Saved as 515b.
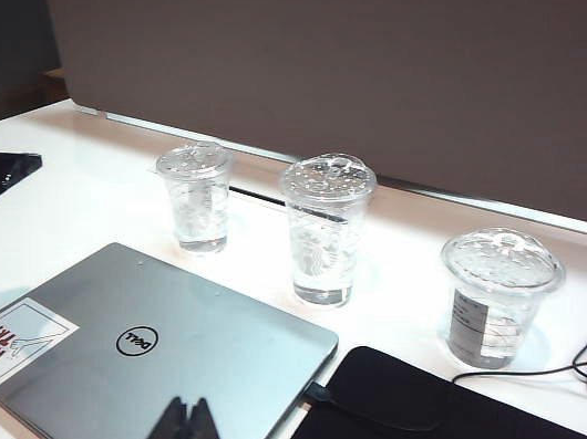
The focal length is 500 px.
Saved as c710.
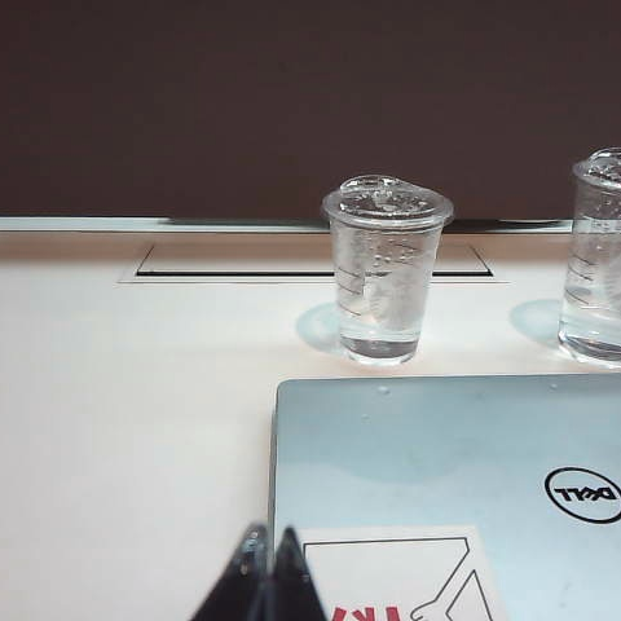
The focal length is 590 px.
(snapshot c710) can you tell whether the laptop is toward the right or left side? Right
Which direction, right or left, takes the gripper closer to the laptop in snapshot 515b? Left
